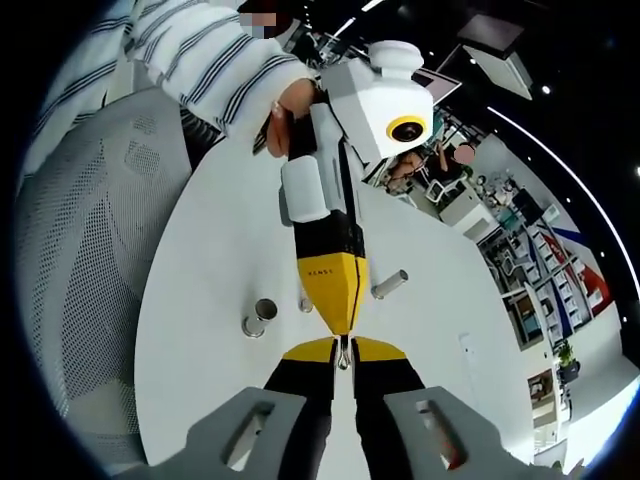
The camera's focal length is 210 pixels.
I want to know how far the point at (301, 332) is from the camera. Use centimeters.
23.5 cm.
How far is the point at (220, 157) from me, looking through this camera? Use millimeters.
337 mm.
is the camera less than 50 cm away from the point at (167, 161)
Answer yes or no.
Yes.
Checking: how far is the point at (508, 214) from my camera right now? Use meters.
2.891 m.
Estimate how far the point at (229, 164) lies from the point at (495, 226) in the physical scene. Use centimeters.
400.1 cm.
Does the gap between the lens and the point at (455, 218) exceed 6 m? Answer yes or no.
No.
